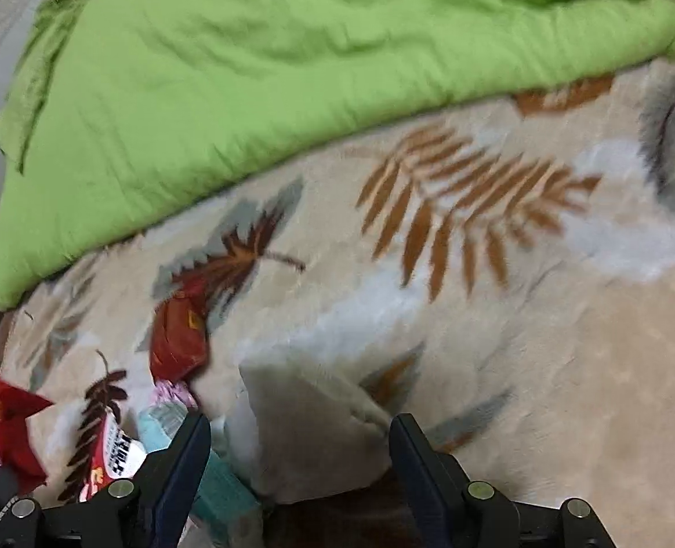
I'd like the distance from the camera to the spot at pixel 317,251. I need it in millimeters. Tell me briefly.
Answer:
The range from the camera to the spot at pixel 317,251 is 215 mm.
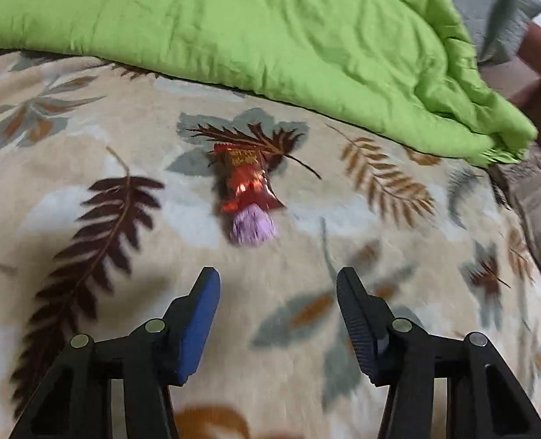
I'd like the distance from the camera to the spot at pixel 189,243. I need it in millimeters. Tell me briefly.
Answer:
The range from the camera to the spot at pixel 189,243 is 188 mm.
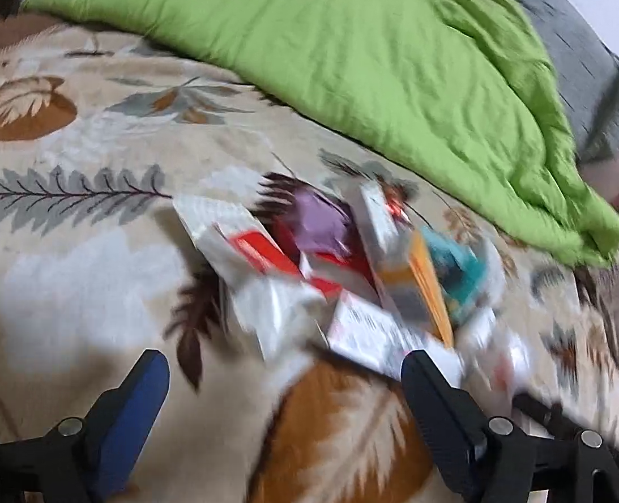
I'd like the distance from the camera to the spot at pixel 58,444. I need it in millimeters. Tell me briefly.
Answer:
The range from the camera to the spot at pixel 58,444 is 57 mm.
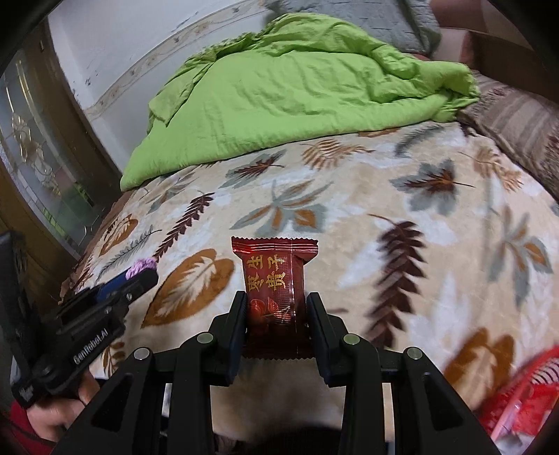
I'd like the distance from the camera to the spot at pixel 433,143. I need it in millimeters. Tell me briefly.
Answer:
The range from the camera to the spot at pixel 433,143 is 328 mm.
